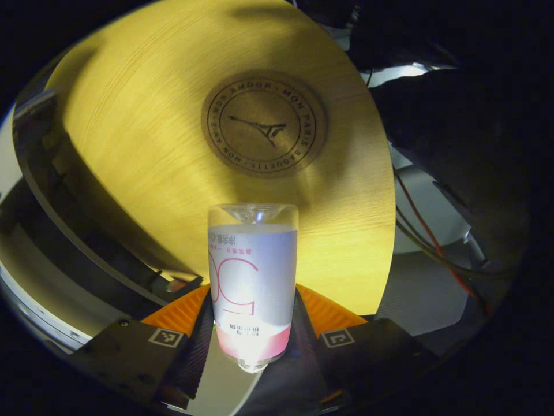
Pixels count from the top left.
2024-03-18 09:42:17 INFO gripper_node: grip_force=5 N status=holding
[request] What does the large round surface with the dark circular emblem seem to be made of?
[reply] It seems to be made of light-coloured wood.
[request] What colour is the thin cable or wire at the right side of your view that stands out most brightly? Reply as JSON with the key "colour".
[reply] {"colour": "orange-red"}
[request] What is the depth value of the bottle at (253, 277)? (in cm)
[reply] 9.0 centimeters.
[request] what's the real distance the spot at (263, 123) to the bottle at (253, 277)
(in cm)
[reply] 11.3 centimeters.
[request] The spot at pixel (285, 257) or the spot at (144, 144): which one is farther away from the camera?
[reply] The spot at (144, 144).
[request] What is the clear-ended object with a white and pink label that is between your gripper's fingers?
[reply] A bottle
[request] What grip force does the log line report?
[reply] 5 N
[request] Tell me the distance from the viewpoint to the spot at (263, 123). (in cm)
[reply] 11.8 centimeters.
